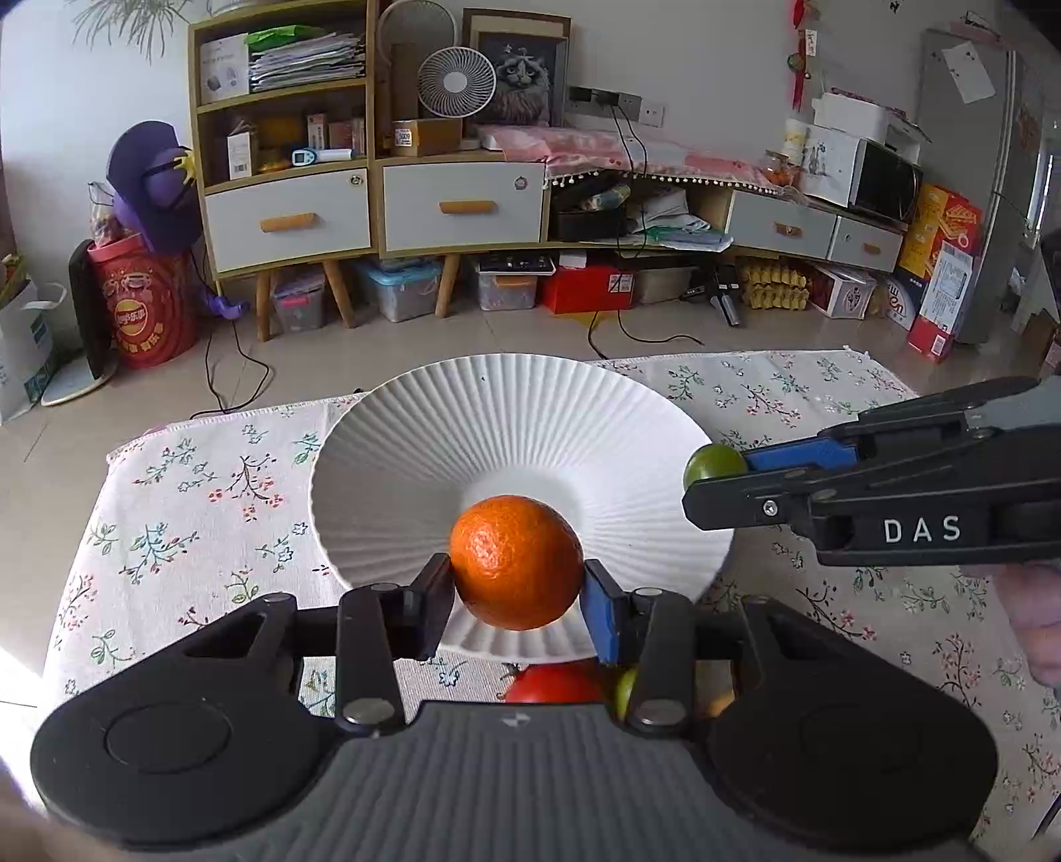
Operator: If the camera image were flipped horizontally, on which side of the orange seen at (514, 552) would the lime seen at (716, 459) appear, left or right?
Robot: Left.
Operator: Starting your eye at the orange seen at (514, 552) in the image and moving it to the lime seen at (716, 459), does your gaze move left or right?
Robot: Right.
